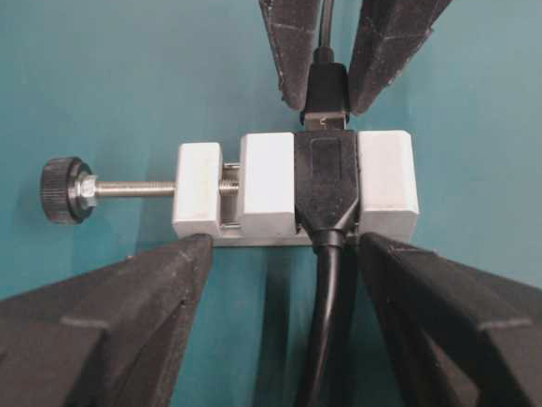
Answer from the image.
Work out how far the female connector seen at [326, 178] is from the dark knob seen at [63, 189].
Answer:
~0.082 m
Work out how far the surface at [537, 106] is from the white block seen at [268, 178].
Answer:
~0.101 m
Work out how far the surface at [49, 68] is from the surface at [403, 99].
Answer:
~0.136 m
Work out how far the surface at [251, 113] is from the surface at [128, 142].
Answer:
~0.045 m
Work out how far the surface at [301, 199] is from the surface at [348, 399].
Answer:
~0.057 m
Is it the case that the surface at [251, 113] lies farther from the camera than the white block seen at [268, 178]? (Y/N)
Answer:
Y
